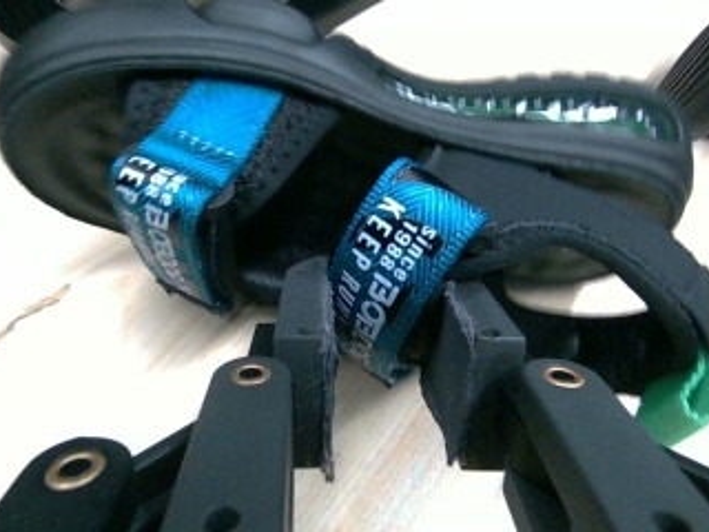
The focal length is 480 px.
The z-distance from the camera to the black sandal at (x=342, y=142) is 107 mm.
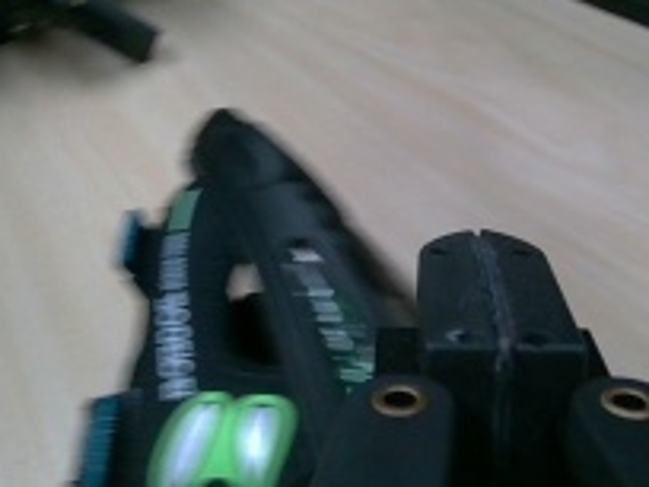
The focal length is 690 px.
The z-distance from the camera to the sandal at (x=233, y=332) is 152 mm.
